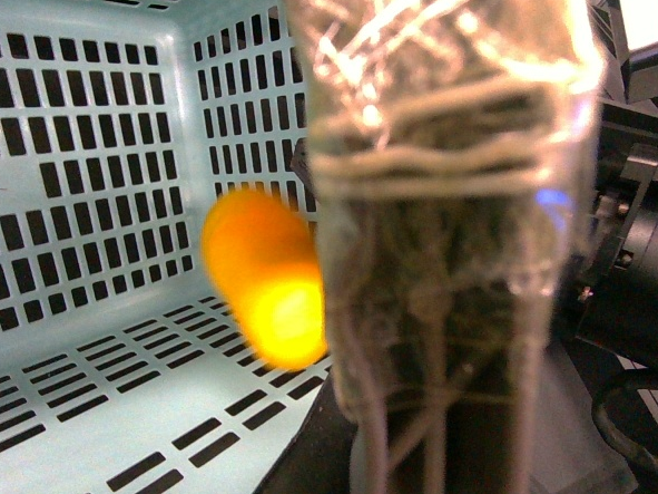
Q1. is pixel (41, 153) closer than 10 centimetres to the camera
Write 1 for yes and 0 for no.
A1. 0

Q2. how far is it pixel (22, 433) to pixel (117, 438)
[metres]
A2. That's roughly 0.050 metres.

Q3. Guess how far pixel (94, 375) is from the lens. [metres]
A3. Around 0.261 metres.

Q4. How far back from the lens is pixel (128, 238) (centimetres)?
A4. Pixel (128, 238) sits about 32.0 centimetres away.

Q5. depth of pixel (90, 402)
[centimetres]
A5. Pixel (90, 402) sits about 23.9 centimetres away.

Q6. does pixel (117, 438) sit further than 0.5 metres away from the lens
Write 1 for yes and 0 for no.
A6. 0

